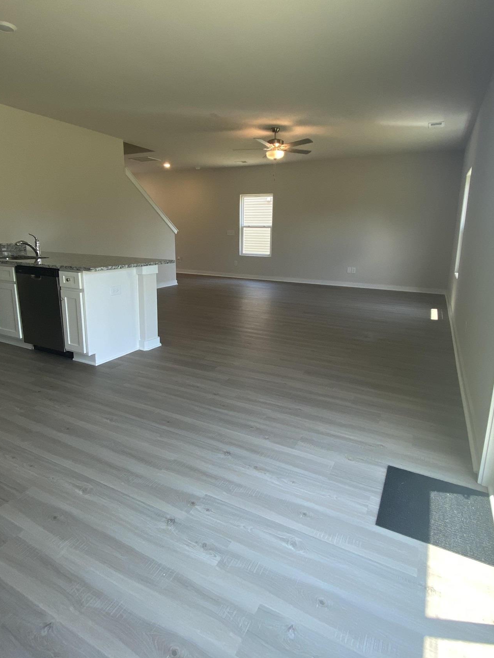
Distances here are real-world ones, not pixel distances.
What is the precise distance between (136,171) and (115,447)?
9.02 m

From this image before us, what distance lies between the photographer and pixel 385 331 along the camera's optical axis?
16.4 ft

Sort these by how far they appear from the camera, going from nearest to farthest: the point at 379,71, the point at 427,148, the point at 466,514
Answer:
the point at 466,514, the point at 379,71, the point at 427,148

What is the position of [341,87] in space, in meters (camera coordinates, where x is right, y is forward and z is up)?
(0.99, 3.79, 2.55)

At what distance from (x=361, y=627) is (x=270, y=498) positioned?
26.8 inches

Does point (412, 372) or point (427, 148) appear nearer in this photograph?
point (412, 372)

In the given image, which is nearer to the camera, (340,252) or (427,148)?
(427,148)

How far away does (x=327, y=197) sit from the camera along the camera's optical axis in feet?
27.2

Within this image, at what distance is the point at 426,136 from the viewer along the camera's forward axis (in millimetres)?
5906

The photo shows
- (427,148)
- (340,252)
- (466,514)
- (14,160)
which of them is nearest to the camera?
(466,514)

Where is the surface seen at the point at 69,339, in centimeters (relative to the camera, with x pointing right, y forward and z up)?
(-169, 361, -8)

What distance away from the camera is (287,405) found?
2.93 m

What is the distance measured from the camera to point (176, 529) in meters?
1.76

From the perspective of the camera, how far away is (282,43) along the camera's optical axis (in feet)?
9.52

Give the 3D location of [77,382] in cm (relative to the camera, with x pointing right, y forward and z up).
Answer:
(-145, 328, -44)

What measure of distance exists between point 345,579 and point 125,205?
6513 millimetres

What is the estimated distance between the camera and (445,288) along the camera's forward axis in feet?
25.1

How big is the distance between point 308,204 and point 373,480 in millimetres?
7463

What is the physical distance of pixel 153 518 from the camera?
1.83 meters

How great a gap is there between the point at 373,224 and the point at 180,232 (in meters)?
5.11

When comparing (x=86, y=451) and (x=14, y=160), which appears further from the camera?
(x=14, y=160)

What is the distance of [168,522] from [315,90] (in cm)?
421

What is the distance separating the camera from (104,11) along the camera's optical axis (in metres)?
2.48
